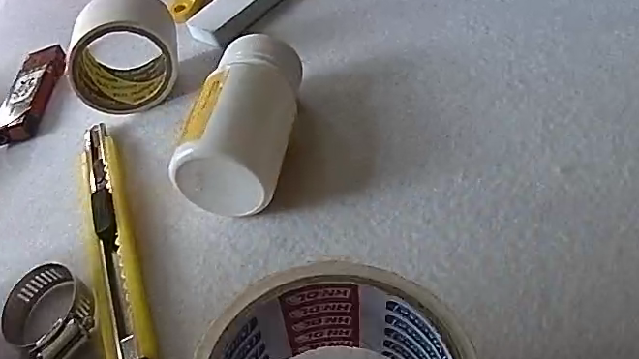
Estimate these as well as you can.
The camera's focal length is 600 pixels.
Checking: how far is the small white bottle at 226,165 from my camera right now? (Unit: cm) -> 17.8 cm.
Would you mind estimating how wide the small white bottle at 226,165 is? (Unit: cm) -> 3.3 cm.
